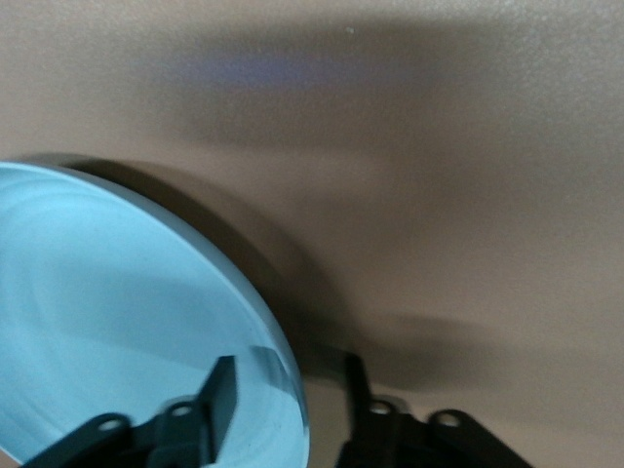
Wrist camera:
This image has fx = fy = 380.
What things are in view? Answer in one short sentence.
A light blue round dish and two black gripper fingers are in view over a plain brownish-grey surface.
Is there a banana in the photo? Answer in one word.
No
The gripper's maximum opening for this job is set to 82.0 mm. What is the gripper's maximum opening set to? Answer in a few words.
82.0 mm
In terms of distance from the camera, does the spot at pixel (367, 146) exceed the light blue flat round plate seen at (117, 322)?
No.
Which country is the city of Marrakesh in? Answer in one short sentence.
Marrakesh is in Morocco.
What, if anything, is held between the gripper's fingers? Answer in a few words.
Nothing gripped; fingers open around a dish's rim
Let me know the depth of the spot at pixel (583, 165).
Around 10.7 centimetres.
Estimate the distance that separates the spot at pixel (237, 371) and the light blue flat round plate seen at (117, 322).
Around 6.0 centimetres.
